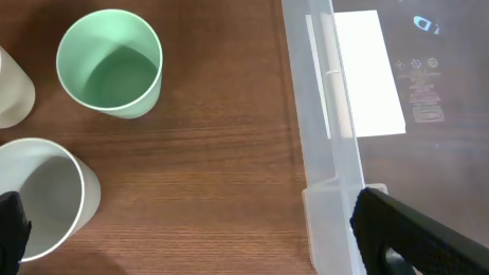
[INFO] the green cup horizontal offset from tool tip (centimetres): left: 7.7
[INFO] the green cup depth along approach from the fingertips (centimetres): 22.4
